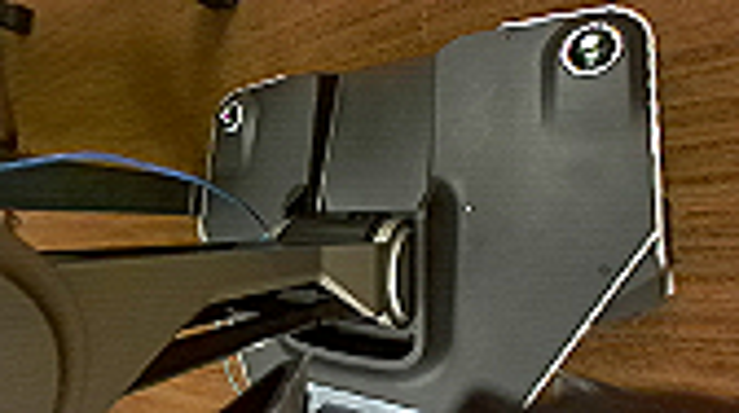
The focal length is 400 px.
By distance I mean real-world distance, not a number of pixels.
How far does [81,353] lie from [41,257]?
1.60 inches

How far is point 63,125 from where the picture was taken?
137.1cm

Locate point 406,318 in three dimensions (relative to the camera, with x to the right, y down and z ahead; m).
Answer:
(0.040, 0.120, 0.422)

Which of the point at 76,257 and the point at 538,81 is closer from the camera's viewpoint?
the point at 76,257

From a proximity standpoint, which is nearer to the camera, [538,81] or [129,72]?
[538,81]

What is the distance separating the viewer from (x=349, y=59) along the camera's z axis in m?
0.837

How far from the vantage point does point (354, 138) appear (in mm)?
600

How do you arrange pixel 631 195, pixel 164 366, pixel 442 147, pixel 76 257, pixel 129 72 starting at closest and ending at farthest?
1. pixel 76 257
2. pixel 164 366
3. pixel 631 195
4. pixel 442 147
5. pixel 129 72

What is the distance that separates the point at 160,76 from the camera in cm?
113.7

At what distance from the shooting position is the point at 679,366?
570mm

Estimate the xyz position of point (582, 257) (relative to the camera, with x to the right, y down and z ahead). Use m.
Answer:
(0.215, 0.052, 0.399)

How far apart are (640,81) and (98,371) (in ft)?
1.618

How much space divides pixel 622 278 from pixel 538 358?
11.2 cm

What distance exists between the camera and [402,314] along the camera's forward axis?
1.364 ft

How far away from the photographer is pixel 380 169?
0.564 m

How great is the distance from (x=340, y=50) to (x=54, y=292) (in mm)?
769

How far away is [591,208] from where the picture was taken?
1.325ft

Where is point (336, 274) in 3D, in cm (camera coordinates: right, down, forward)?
(-2.9, 6.2, 35.6)

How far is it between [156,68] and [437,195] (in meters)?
1.042

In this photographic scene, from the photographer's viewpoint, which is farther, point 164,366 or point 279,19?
point 279,19

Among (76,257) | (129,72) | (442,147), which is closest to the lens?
(76,257)

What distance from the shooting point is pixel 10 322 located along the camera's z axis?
0.135 meters

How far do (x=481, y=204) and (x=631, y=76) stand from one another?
0.195 m
